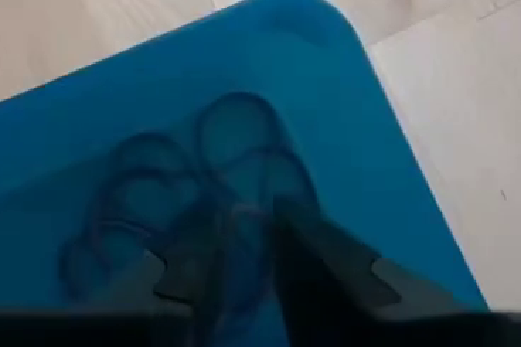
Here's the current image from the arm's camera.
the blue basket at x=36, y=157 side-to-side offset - 2 in to the left
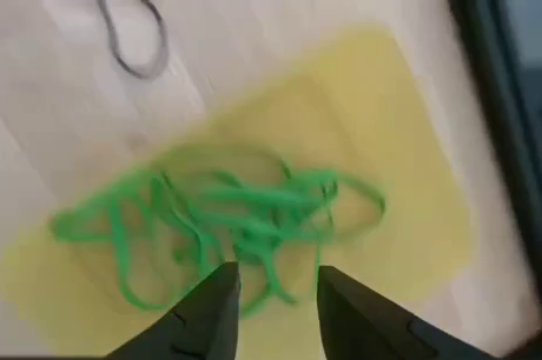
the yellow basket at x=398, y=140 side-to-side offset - 3 in to the right
